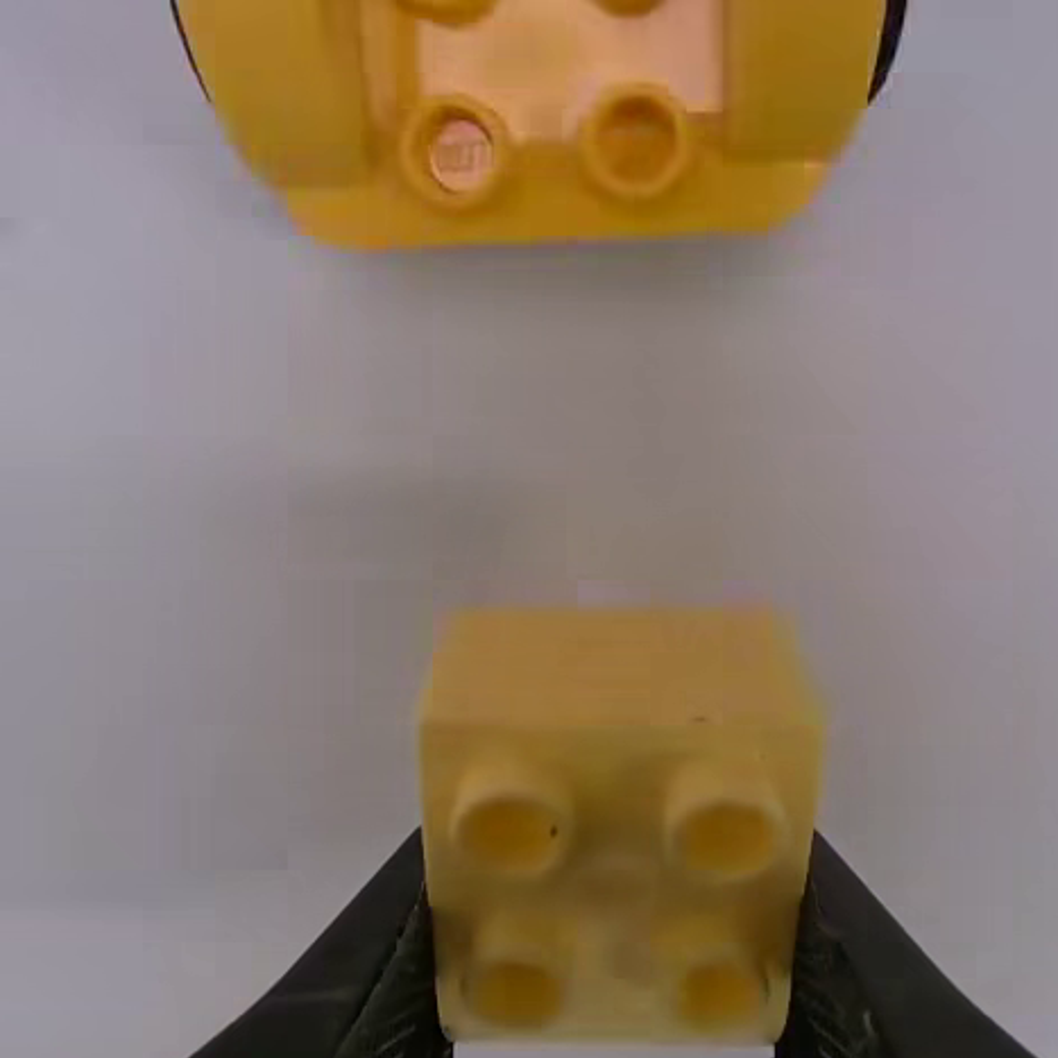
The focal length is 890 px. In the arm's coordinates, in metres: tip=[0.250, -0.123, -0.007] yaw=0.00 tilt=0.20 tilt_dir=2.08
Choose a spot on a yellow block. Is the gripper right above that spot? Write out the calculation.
Yellow block: at (619, 680)
Going straight down, the gripper lands at: (601, 873)
Gap right in the picture ≈ 0.002 m
Gap up in the picture ≈ 0.025 m
Picture right, in the arm's axes = (cos(yaw), sin(yaw)) = (cos(0.00), sin(0.00)) = (1.000, 0.000)
Picture up, in the arm's axes = (-sin(yaw), cos(yaw)) = (0.000, 1.000)
Move = gap right * picture right + gap up * picture up = 0.002 * (1.000, 0.000) + 0.025 * (0.000, 1.000) = (0.002, 0.025) m
Target = tip + move = (0.250, -0.123) + (0.002, 0.025) = (0.252, -0.098) m
Length of the move = sqrt(0.002^2 + 0.025^2) = 0.025 m
Lined up (within 0.02 m)? 0.025 >= 0.02, so no
